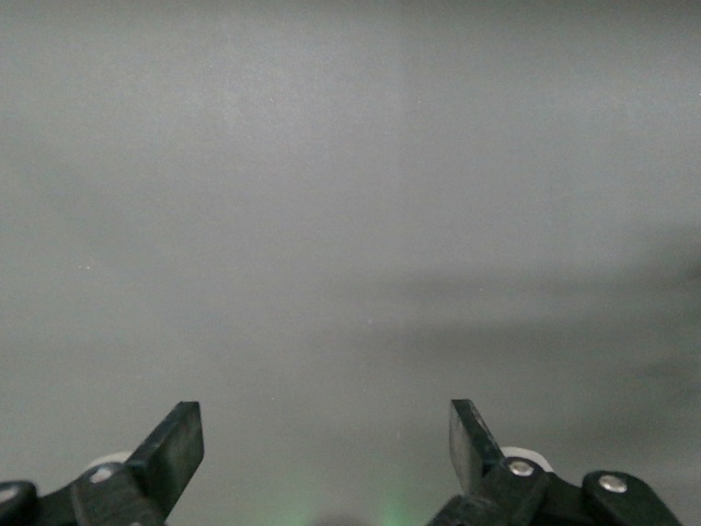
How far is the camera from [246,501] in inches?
25.83

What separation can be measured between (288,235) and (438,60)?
0.283m

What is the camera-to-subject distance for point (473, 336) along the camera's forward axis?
1.933ft

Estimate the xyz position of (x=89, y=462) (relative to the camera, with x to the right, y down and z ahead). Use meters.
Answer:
(-0.402, 0.297, 0.639)

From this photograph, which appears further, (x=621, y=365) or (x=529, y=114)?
(x=621, y=365)

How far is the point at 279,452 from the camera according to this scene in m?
0.635

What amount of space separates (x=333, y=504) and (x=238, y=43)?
0.664 m

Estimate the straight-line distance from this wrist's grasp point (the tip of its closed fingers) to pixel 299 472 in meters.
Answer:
0.545

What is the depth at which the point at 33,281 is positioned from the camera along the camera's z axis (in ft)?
1.884

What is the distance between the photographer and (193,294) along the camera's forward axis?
578 mm

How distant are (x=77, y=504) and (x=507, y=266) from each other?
0.544 meters

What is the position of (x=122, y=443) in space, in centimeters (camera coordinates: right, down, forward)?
(-34.8, 26.4, 63.3)

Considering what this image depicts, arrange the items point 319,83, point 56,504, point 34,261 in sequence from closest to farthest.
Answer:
point 56,504
point 319,83
point 34,261

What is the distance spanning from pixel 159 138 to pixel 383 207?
29.7 centimetres

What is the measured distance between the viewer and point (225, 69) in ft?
1.682

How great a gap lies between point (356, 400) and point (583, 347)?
1.078ft

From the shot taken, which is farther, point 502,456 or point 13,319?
point 13,319

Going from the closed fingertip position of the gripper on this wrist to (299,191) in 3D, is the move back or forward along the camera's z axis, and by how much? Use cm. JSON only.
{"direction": "forward", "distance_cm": 38.1}

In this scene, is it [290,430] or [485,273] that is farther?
[290,430]

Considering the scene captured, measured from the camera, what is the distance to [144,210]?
55.2cm

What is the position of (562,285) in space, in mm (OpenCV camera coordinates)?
(282, 24, 571)

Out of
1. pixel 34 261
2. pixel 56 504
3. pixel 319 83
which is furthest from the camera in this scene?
pixel 34 261

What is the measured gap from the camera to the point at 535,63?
0.508 meters

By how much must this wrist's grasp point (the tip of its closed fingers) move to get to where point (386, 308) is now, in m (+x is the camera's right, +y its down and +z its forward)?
(0.054, -0.007, 0.416)

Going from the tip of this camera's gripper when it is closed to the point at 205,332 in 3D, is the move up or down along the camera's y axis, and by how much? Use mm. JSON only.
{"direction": "down", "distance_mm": 28}

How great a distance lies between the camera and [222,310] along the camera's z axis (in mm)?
583

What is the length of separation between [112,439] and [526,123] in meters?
0.731
